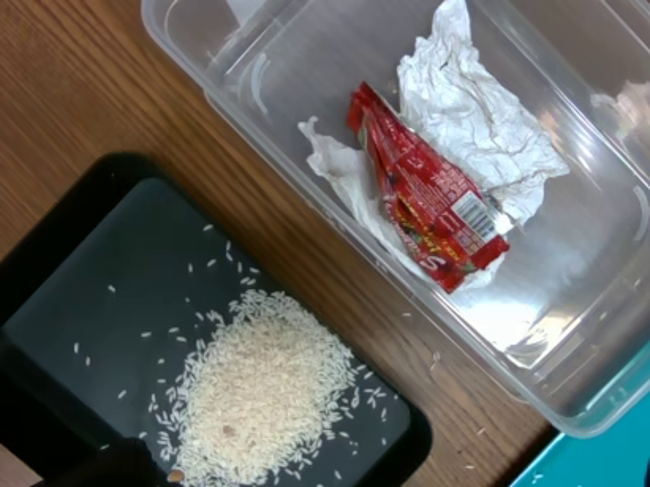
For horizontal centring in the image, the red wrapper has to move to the left.
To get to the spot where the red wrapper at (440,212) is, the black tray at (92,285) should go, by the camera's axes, 9.0 inches right, 1.8 inches up and 1.0 inches back.
